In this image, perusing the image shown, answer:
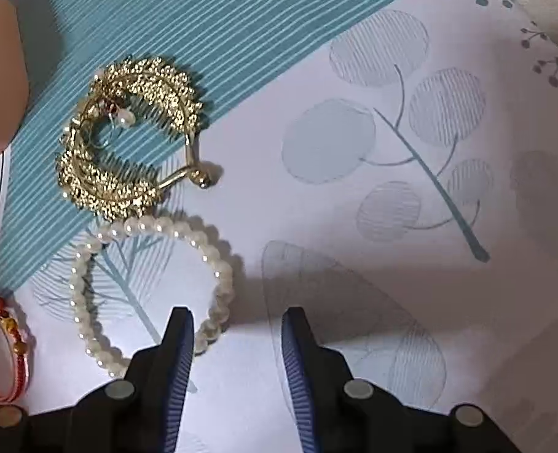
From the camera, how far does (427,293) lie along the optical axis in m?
0.124

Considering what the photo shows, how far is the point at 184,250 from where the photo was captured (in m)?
0.140

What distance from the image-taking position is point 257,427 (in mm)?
131

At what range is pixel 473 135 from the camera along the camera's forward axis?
0.408ft

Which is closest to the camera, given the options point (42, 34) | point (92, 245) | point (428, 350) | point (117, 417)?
point (117, 417)

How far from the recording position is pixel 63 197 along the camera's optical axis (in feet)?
0.508

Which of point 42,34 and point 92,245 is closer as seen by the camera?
point 92,245

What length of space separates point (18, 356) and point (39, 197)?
0.082 metres

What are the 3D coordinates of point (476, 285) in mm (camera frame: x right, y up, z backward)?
(71, -21, -120)

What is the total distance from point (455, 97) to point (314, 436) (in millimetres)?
123

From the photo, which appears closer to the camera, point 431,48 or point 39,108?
point 431,48

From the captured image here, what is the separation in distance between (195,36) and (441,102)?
10.7 centimetres

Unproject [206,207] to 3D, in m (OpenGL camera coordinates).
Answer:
(-0.027, 0.007, -0.141)

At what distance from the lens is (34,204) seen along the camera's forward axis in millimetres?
159

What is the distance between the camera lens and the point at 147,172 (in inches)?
5.78

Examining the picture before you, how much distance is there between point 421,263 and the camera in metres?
0.125
